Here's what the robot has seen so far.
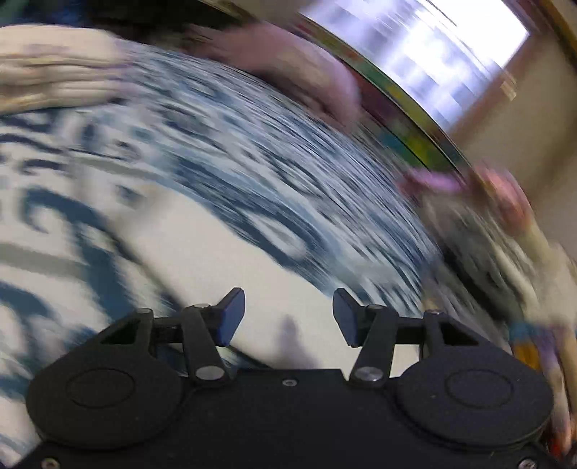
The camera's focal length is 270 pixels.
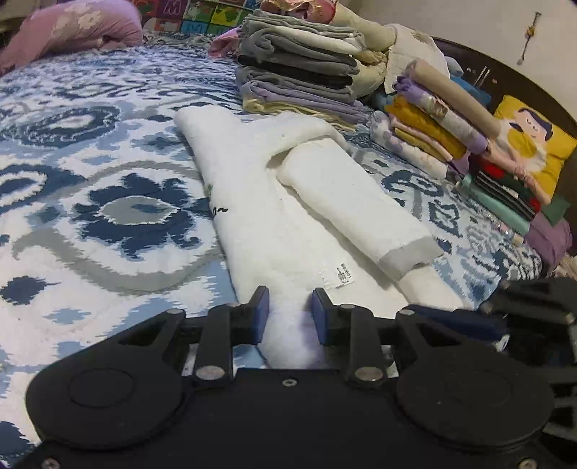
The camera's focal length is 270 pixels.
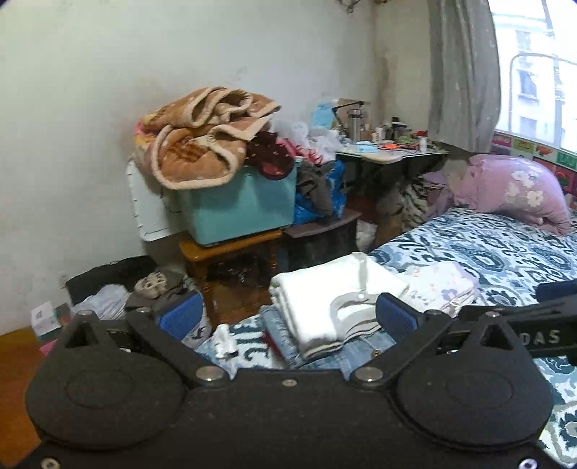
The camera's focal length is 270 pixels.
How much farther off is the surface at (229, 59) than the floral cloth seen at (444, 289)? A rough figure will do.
In this image, the surface at (229, 59) is behind the floral cloth seen at (444, 289) by roughly 66 cm.
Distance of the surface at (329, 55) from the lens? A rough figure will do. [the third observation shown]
The depth of the surface at (329, 55) is 146 cm.
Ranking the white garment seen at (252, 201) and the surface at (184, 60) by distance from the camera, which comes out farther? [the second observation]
Of the white garment seen at (252, 201) and the surface at (184, 60), the one farther from the camera is the surface at (184, 60).
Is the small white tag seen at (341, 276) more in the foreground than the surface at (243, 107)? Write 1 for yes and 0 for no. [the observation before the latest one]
1
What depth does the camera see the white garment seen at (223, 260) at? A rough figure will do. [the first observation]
The white garment seen at (223, 260) has a depth from the camera of 21 cm.
